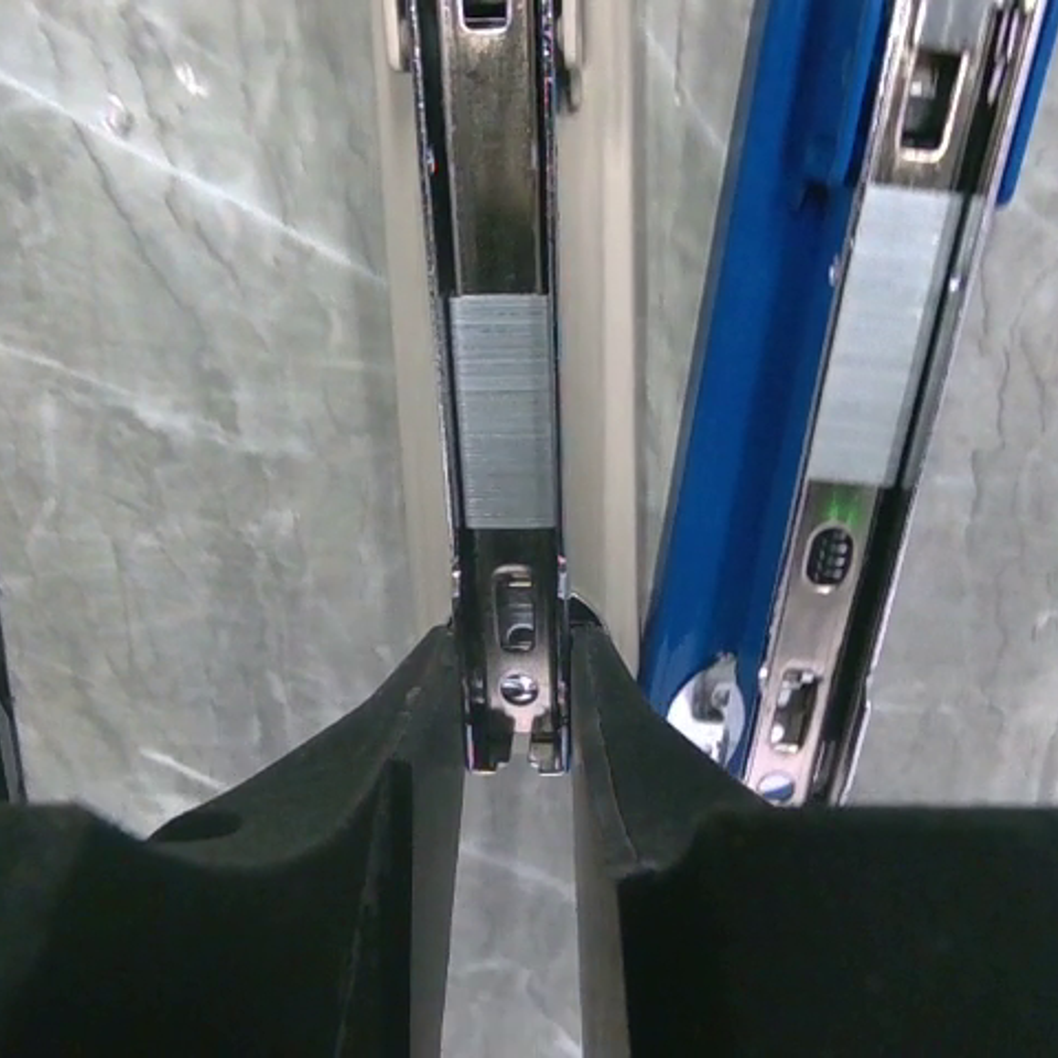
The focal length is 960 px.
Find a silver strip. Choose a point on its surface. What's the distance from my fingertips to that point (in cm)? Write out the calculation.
Where the fingertips would meet: at (515, 645), depth ~ 14.9 cm
Silver strip: at (909, 219), depth ~ 12.2 cm
Ahead = object depth - fingertip depth = 12.2 - 14.9 = -2.7 cm
Right of the fingertips ~ 5.1 cm
Down from the fingertips ~ -5.8 cm
Straight-line distance = sqrt(ahead**2 + right**2 + down**2) = sqrt((-2.7)**2 + 5.1**2 + (-5.8)**2) = 8.2 cm
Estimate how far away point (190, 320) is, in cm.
14.2
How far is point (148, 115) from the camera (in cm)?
13.1
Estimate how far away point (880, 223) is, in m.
0.122
